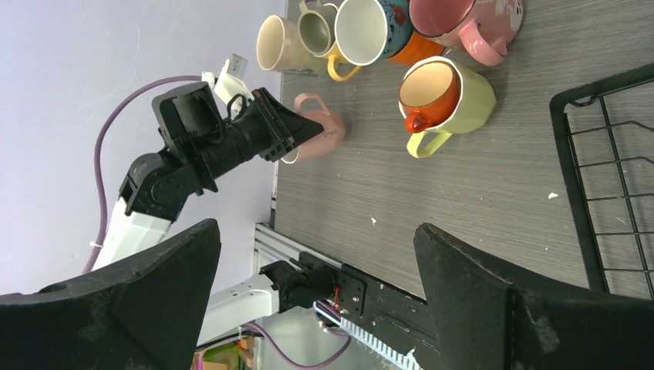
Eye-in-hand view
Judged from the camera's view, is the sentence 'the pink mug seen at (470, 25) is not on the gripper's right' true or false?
false
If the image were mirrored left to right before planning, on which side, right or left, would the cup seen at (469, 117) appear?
left
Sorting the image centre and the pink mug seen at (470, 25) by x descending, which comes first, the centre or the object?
the object
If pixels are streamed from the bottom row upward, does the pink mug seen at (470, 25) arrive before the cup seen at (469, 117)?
no
